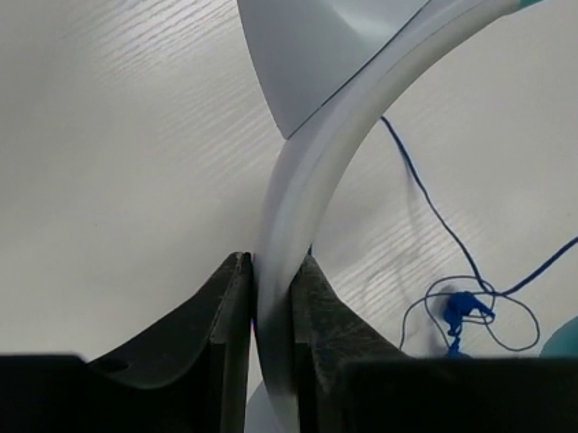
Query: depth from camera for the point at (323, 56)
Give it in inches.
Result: 4.6 inches.
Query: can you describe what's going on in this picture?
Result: a black gripper is pinching a curved white band that has a pointed, fin-like piece sticking out near the top. a thin blue cord lies tangled on the pale surface at the lower right, and bits of teal show at the right side of the view.
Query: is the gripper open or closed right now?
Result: closed around something
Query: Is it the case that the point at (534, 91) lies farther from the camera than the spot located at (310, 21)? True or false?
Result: True.
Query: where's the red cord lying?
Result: the cord is blue, not red, and it's at the lower right
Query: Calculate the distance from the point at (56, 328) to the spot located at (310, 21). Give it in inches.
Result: 9.9 inches.
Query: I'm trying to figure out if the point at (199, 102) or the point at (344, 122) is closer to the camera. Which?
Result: The point at (344, 122).
